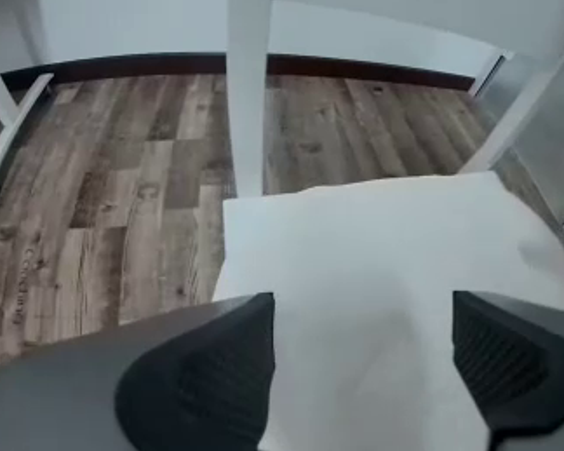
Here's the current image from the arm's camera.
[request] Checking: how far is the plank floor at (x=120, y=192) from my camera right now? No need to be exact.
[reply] 81 cm.
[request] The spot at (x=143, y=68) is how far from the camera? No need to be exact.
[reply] 103 cm.
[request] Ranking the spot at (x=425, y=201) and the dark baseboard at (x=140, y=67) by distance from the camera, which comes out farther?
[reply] The dark baseboard at (x=140, y=67).
